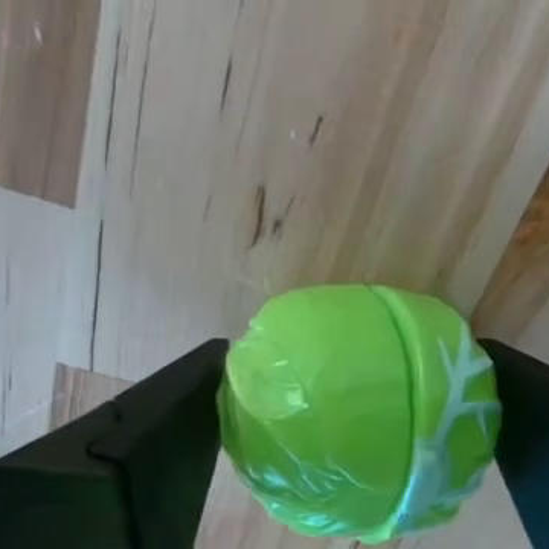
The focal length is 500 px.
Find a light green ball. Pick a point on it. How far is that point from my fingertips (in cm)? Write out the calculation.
Where the fingertips would meet: at (362, 365), depth ≈ 11.0 cm
Light green ball: at (359, 403), depth ≈ 7.7 cm
Ahead = object depth − fingertip depth = 7.7 − 11.0 = -3.3 cm
Right of the fingertips ≈ -0.3 cm
Down from the fingertips ≈ 0.0 cm
Total distance = √(ahead² + right² + down²) = √((-3.3)² + (-0.3)² + 0.0²) = 3.3 cm
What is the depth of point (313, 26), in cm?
8.6
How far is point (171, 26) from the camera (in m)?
0.087
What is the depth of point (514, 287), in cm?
10.7
